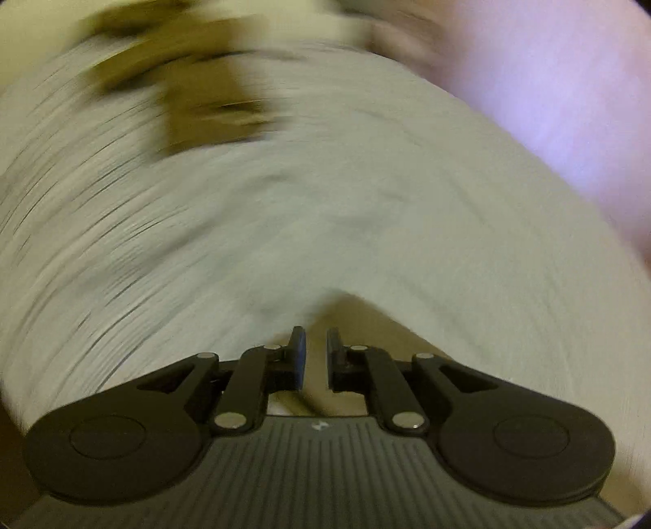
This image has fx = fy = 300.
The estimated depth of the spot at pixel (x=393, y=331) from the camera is 26.0 cm.
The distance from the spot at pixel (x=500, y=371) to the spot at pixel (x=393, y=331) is 13.7 cm.
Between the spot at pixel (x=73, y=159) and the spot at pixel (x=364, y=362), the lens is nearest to the spot at pixel (x=364, y=362).
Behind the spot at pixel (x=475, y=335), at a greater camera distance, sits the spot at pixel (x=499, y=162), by 39.3 cm.
